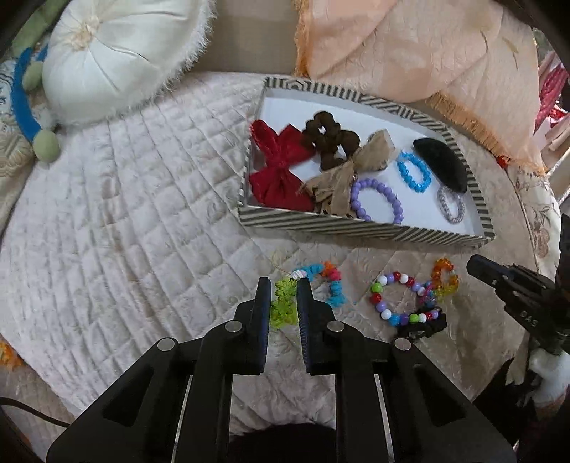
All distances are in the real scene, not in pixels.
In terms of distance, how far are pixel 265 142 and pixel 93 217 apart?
0.21 metres

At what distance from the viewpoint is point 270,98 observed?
28.4 cm

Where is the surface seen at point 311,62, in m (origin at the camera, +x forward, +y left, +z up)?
(0.316, -0.055, 0.319)

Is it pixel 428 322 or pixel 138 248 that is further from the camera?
pixel 138 248

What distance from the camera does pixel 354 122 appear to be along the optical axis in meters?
0.28

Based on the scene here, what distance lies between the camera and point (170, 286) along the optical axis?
166 mm

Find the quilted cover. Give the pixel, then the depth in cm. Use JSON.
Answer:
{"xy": [124, 214], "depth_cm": 18.8}

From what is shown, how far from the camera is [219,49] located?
0.32 meters

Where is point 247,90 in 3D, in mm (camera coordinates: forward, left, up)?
(303, 58, 236)

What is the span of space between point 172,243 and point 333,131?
19.4 cm

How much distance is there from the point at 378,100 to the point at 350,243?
242mm

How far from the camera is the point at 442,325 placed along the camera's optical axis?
15.9cm

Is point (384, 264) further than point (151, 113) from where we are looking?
No

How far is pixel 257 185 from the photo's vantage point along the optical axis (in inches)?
7.28

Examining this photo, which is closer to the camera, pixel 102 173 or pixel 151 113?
pixel 102 173

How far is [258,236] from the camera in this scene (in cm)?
19.7

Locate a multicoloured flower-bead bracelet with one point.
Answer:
(322,284)

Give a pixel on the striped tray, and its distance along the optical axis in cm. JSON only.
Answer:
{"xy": [356, 227], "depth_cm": 18.4}

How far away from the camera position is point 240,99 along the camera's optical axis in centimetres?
28.8

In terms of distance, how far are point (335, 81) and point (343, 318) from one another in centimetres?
39.7
